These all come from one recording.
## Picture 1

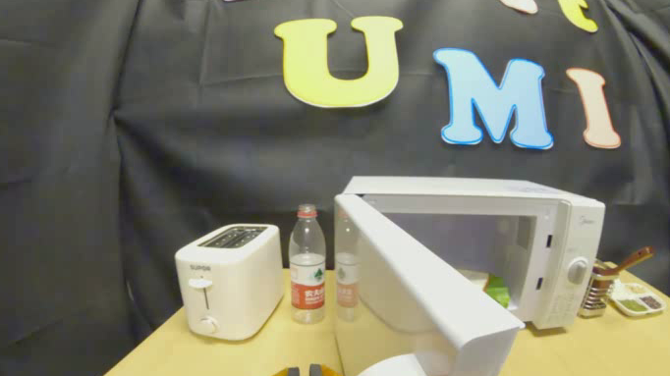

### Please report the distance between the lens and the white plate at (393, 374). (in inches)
4.6 inches.

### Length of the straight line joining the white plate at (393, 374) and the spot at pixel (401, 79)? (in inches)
32.4 inches.

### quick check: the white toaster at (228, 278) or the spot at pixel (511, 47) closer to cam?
The white toaster at (228, 278).

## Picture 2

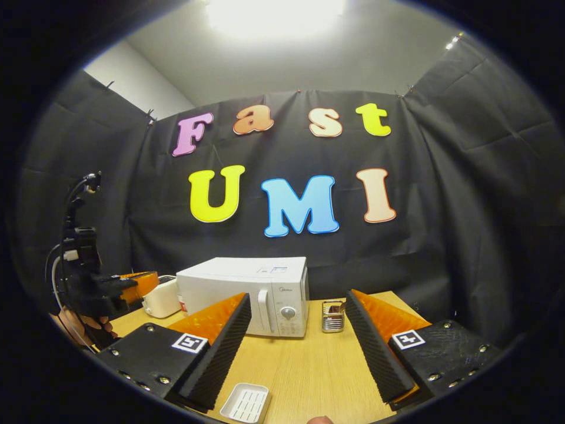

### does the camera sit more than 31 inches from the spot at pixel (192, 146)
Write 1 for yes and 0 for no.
1

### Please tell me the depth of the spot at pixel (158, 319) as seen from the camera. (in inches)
20.7 inches.

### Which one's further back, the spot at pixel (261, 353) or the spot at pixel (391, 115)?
The spot at pixel (391, 115).

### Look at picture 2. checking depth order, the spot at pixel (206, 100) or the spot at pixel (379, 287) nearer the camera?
The spot at pixel (379, 287).

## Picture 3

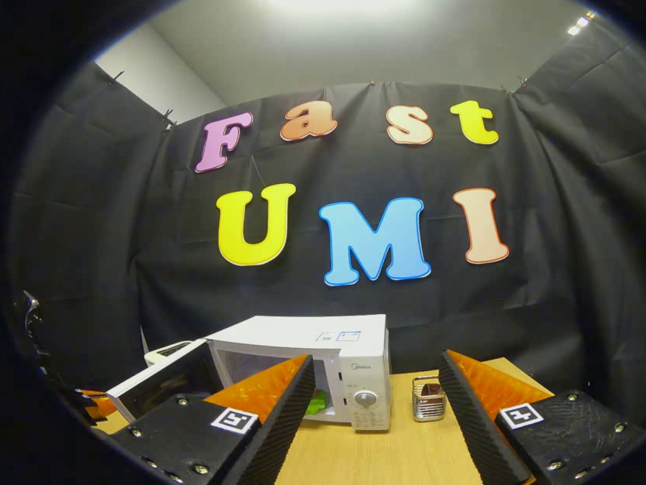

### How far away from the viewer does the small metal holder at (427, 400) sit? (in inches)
15.3 inches.

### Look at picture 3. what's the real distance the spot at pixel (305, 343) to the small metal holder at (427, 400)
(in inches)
11.6 inches.

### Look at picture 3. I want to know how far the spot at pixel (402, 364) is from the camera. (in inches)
27.3 inches.

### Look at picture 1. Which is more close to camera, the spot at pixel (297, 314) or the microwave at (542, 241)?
The microwave at (542, 241).

